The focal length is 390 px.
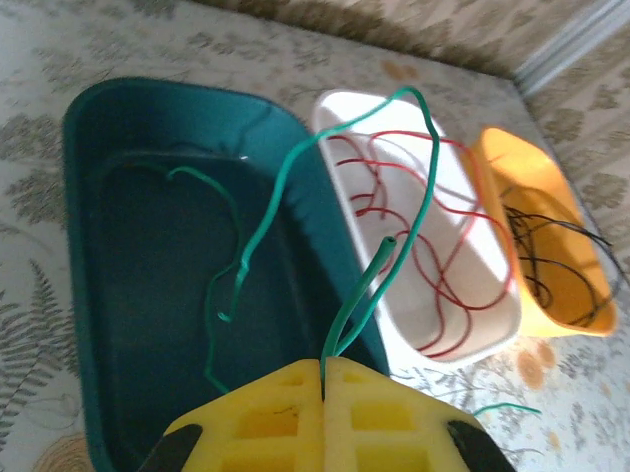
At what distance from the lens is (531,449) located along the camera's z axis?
0.358m

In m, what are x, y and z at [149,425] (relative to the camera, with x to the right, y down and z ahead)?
(-0.093, 0.106, 0.217)

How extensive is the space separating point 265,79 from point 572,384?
0.472 meters

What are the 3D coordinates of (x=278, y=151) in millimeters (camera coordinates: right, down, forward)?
(-29, -68, 313)

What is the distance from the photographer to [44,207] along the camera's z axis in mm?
243

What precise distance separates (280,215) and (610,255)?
1.991ft

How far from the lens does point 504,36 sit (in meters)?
0.633

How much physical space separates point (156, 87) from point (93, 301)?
13.6 centimetres

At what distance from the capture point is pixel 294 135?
29.8 cm

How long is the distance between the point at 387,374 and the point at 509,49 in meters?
0.665

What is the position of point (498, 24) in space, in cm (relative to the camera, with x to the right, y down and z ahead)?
(28.7, -33.1, 60.1)

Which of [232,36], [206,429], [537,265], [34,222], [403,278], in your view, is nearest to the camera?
[206,429]

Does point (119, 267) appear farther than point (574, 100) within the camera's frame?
No

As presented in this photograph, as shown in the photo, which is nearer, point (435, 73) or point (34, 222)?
point (34, 222)

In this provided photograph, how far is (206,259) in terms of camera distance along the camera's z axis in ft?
0.910

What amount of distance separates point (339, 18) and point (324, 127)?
0.790 ft

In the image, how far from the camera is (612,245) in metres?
0.673

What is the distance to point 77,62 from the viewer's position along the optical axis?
0.977 ft

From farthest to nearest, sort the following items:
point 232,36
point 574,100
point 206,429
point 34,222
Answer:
point 574,100 > point 232,36 > point 34,222 > point 206,429

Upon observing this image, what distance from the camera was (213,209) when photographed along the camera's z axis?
29.7 cm

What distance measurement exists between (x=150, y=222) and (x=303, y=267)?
0.377 feet

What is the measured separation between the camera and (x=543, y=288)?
0.473m
